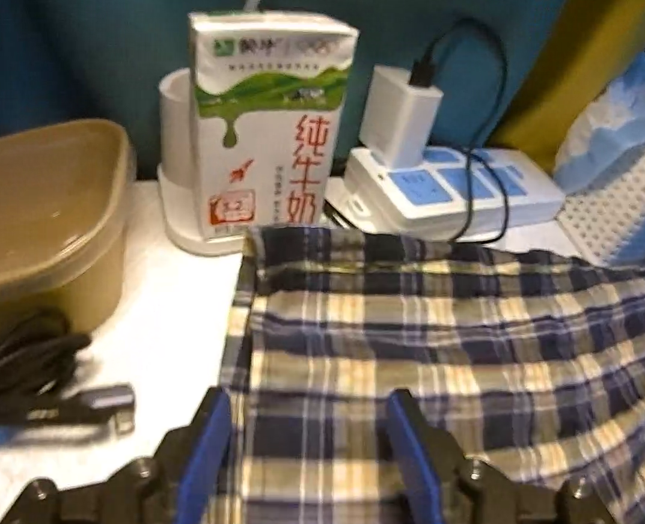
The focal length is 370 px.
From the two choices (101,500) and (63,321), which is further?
(63,321)

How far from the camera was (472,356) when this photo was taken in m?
0.166

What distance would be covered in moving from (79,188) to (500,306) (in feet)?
0.813

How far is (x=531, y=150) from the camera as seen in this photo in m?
0.300

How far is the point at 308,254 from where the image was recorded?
17.4 centimetres

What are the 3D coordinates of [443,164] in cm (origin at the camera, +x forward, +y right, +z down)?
(25.2, 8.7, -7.1)

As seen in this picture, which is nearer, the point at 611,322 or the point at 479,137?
the point at 611,322

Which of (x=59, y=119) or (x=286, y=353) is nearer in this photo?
(x=286, y=353)

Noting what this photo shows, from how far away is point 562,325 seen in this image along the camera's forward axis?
18.7cm

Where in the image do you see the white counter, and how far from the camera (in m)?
(164, 302), 0.166 m

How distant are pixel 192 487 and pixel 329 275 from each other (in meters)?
0.122

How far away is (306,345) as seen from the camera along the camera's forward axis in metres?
0.158

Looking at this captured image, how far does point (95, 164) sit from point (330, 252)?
14.0 centimetres

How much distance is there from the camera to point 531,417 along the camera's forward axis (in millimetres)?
148

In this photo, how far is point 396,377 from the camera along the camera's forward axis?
0.154 metres

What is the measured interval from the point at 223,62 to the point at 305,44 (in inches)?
1.28

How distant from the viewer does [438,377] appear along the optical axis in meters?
0.156

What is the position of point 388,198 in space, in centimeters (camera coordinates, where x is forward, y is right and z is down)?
(21.6, 3.9, -3.8)
